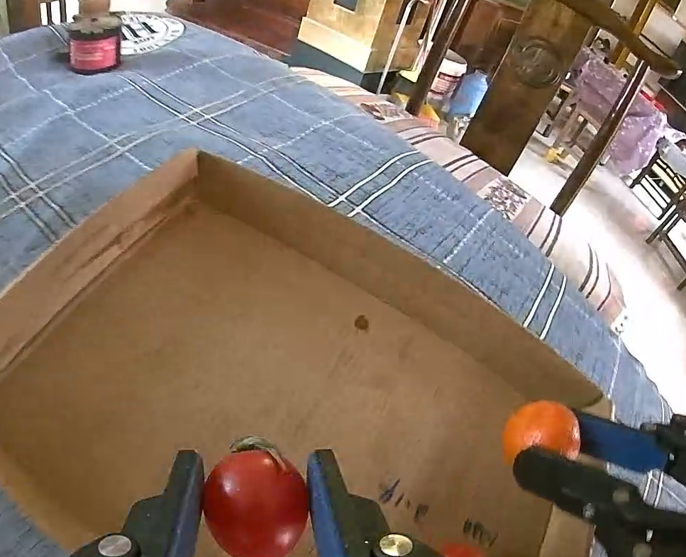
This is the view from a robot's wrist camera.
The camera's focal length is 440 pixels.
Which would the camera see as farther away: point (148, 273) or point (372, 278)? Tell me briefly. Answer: Point (372, 278) is further away.
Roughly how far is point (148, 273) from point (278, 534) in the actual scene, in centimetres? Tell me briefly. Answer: Looks like 17.2 cm.
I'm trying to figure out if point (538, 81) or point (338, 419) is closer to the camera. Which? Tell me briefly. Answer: Point (338, 419) is nearer the lens.
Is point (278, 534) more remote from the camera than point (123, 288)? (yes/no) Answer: No
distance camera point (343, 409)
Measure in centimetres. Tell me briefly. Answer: Around 20.9 cm.
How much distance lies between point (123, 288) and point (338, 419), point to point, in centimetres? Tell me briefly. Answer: Around 13.3 cm.
